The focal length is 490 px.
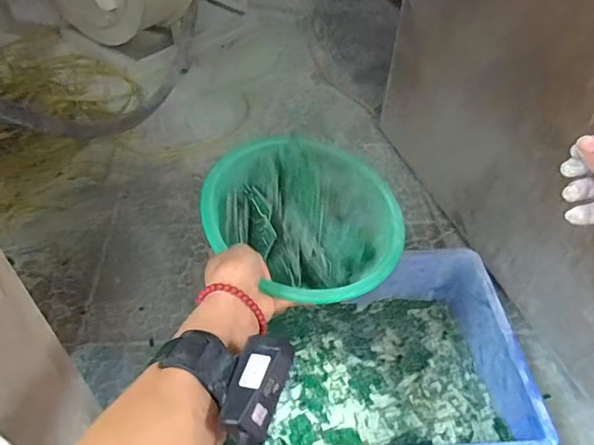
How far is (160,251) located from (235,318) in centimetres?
73.4

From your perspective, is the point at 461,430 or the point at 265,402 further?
the point at 461,430

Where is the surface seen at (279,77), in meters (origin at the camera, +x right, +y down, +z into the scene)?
(-0.058, -0.477, 1.595)

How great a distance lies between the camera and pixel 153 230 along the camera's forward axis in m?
1.114

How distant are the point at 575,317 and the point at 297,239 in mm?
573

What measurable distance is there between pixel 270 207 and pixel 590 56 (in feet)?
1.725

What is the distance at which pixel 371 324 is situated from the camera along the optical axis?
3.054 feet

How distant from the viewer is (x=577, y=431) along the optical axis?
2.693 feet

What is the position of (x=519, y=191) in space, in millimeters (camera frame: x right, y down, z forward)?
(402, -57, 877)

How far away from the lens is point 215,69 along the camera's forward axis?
157.4 cm

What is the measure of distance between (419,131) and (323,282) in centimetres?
77.5

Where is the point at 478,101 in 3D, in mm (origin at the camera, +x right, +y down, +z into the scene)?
(371, -248, 993)

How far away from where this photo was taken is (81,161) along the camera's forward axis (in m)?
1.295

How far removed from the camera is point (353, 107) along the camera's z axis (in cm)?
150.5

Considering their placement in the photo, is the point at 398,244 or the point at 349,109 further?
the point at 349,109

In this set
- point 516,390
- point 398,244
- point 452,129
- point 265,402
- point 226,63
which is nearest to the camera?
point 265,402

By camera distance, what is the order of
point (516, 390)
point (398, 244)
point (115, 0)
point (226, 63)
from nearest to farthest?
point (398, 244)
point (516, 390)
point (115, 0)
point (226, 63)

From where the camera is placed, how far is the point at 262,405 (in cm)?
32.0

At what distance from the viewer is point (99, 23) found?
1470 mm

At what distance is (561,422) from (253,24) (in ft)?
5.229

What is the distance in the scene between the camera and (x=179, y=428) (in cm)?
30.2

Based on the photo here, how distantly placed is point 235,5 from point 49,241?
1.215 meters
